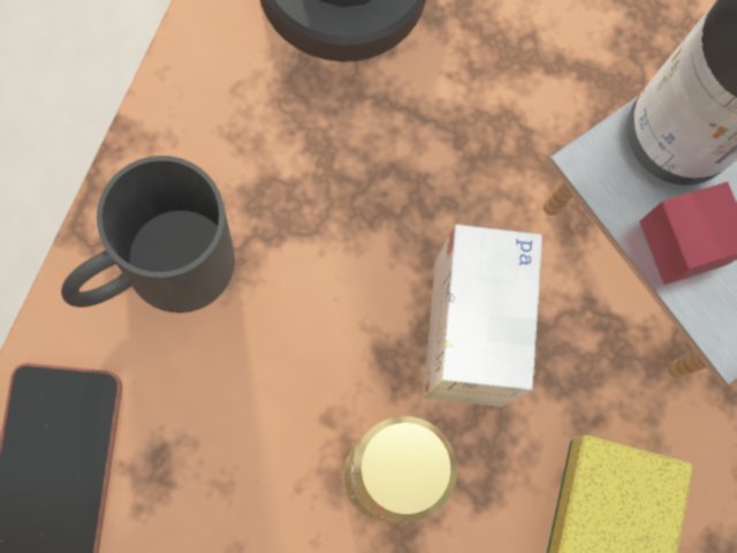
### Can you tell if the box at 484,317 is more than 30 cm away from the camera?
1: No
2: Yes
2: Yes

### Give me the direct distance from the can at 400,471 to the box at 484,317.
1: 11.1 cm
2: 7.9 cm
1: 11.1 cm

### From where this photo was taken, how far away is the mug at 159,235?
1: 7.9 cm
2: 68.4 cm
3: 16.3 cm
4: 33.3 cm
2: 68.4 cm

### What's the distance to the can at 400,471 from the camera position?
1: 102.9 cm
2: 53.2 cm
2: 53.2 cm

